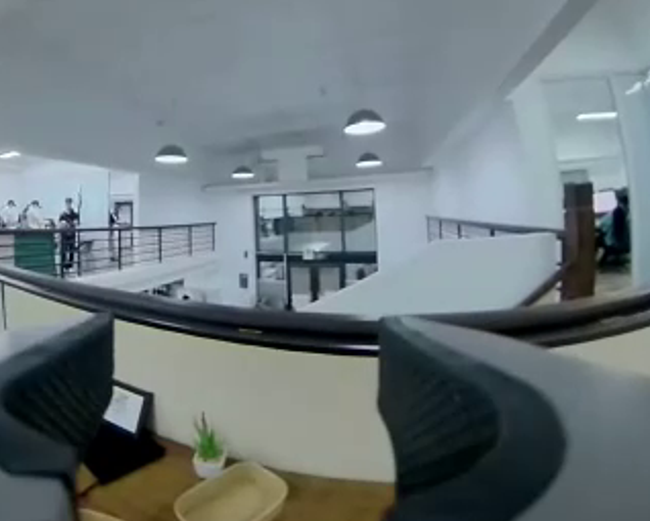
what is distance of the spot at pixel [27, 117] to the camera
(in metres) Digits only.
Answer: 2.48
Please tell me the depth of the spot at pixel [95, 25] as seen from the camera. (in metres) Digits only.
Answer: 2.04
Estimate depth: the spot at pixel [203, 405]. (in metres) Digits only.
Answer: 0.59
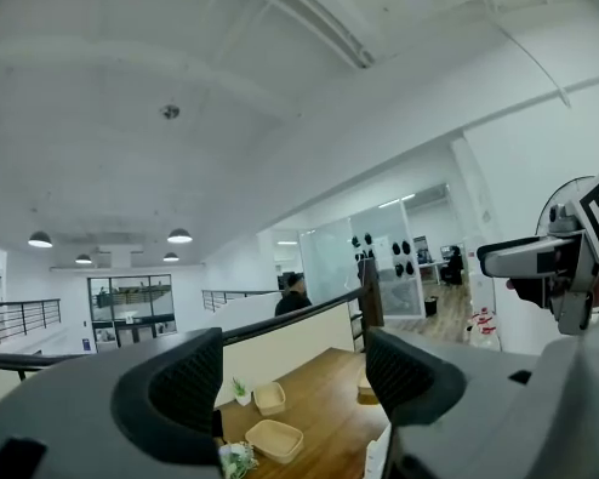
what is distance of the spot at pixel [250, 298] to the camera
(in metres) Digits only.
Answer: 2.49
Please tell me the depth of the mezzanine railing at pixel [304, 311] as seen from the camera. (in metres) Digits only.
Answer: 1.09
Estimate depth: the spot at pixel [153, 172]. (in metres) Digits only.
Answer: 2.75
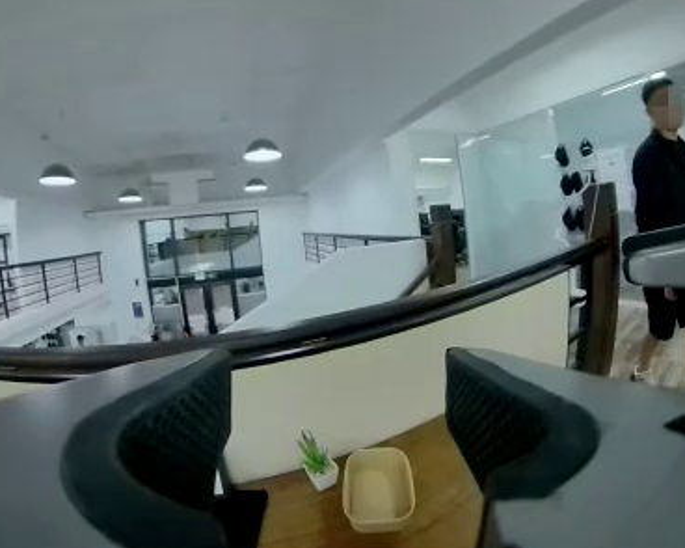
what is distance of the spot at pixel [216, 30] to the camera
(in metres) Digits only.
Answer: 2.08
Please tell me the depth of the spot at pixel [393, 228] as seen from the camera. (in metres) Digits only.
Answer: 3.50
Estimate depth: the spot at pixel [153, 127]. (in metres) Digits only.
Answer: 3.64
